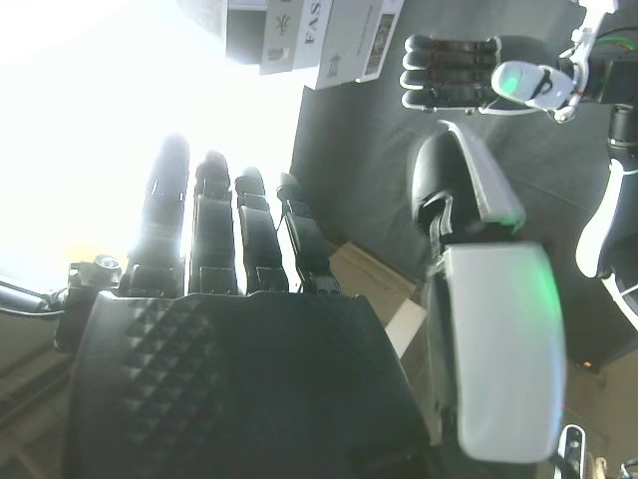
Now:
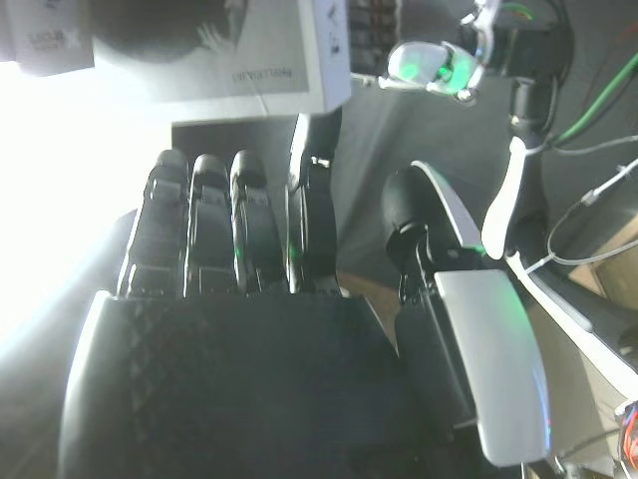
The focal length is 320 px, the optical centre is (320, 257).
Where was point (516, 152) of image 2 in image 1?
[614, 172]
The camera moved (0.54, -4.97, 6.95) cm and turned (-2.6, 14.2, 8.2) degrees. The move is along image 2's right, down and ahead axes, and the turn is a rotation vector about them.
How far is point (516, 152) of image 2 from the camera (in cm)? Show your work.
Same point in image 1: (614, 172)
Lens distortion: too large to triangulate
Depth ~ 46.1 cm
